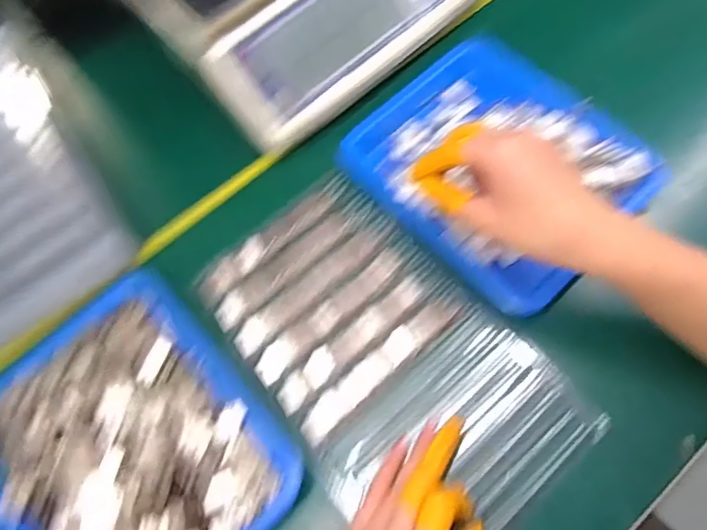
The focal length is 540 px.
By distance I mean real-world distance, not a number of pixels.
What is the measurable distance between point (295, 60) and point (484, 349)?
0.286 meters

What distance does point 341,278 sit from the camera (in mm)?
420

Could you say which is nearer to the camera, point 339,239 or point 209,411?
point 209,411

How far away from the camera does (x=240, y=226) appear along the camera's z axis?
46.3 centimetres

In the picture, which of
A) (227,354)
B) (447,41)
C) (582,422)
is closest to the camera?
(582,422)

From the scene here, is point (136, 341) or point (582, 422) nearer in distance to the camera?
point (582, 422)

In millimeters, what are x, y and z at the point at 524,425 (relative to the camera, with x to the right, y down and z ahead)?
(119, 110, 370)

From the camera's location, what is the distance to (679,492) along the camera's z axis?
1.157 meters

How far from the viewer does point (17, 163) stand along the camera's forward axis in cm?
61.4

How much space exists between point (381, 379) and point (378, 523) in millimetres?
94

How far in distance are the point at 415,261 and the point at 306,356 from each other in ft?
0.362

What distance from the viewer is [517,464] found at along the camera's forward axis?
14.21 inches

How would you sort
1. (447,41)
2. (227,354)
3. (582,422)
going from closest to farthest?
(582,422) < (227,354) < (447,41)

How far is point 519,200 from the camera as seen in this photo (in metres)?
0.320

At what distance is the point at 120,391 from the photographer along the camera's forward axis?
391 mm

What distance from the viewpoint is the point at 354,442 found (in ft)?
1.266

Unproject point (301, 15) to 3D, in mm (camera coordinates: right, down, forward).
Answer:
(-45, -214, 450)

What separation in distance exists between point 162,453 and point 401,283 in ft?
0.664

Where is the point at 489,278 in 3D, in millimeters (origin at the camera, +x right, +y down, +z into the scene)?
(102, 10, 399)

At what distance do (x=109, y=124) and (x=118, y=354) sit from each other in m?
0.260

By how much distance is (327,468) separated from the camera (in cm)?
38.2

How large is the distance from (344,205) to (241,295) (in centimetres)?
11.1

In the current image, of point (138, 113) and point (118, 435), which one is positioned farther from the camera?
point (138, 113)
